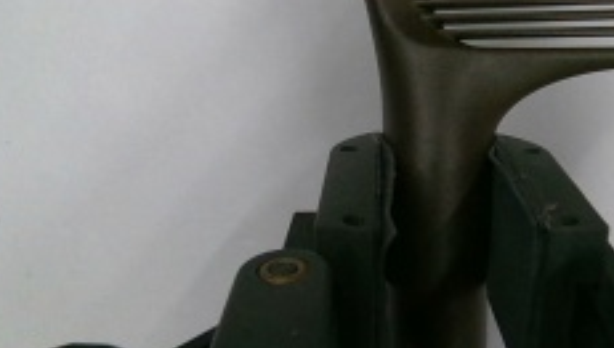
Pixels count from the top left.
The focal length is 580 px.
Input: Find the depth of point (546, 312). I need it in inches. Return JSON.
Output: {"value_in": 2.9}
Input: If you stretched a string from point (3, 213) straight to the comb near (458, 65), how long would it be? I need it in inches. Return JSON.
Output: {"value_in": 4.7}
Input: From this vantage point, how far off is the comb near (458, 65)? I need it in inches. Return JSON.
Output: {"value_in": 3.6}
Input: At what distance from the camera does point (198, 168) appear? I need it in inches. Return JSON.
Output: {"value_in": 5.7}
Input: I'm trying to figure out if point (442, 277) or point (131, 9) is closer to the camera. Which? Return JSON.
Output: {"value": "point (442, 277)"}
